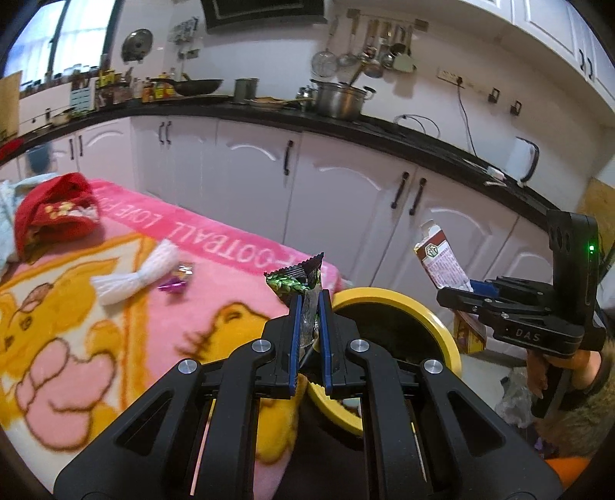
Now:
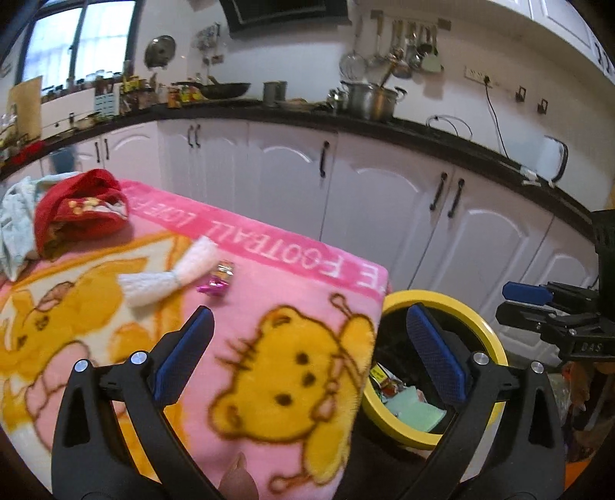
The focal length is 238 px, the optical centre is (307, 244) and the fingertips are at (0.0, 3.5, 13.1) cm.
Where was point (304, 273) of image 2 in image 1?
[256, 272]
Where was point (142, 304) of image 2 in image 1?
[112, 302]
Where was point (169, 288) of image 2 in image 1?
[136, 287]
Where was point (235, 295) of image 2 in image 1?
[193, 292]
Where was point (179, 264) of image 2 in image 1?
[144, 265]
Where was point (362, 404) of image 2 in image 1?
[308, 392]
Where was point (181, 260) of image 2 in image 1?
[146, 261]
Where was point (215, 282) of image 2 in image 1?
[175, 282]
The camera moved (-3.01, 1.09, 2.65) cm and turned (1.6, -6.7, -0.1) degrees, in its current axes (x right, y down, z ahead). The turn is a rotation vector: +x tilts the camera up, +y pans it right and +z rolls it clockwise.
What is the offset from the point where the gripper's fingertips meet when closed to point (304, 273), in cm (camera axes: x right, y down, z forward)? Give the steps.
Same point in image 1: (256, 272)
Lens distortion: small
With the camera's turn undone = (256, 272) rotated by (-1.6, 6.7, 0.1) degrees = (284, 278)
Parallax in x = 284 − 304 = -20 px
Pixels from centre = 284 − 307 = -23 px
Depth = (focal length × move right − pixels from centre × move ahead) ÷ parallax = (238 × (-3.01) − (-23) × 2.65) ÷ (-20) = (-716.38 − (-60.95)) ÷ (-20) = -655.43 ÷ (-20) = 32.8 cm
Right of the camera = (x − centre x) × depth ÷ focal length = (304 − 307) × 32.8 ÷ 238 = -0.4 cm
Down from the camera = (y − centre y) × depth ÷ focal length = (273 − 244) × 32.8 ÷ 238 = 4.0 cm
From the fingertips = (right, down, depth) − fingertips = (-0.4, 4.0, 32.8) − (0.0, 3.5, 13.1) = (-0.4, 0.5, 19.7) cm
Would closing now pinch that exact spot? no
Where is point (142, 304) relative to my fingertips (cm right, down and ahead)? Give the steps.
Same point in image 1: (112, 302)
Lens distortion: too large to triangulate
Estimated depth ≈ 21.0 cm
Right of the camera ≈ -18.3 cm
Down from the camera ≈ 6.6 cm
From the fingertips = (right, down, depth) − fingertips = (-18.3, 6.6, 21.0) − (0.0, 3.5, 13.1) = (-18.3, 3.1, 7.9) cm
Would closing now pinch that exact spot? no
